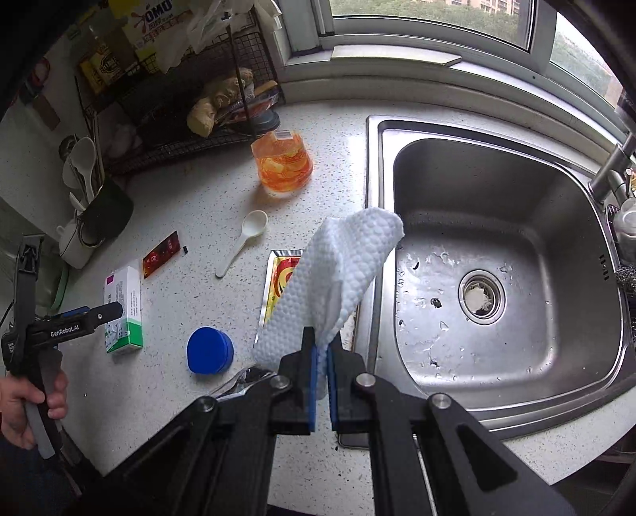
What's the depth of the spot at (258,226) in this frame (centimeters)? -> 23.6 centimeters.
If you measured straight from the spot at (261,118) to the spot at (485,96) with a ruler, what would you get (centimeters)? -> 35.7 centimeters.
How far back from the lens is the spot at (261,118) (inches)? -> 10.7 inches.
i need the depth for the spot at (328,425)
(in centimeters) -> 16.0 centimeters.
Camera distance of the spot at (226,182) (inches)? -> 11.2 inches.
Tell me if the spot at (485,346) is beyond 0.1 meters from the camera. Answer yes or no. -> Yes.
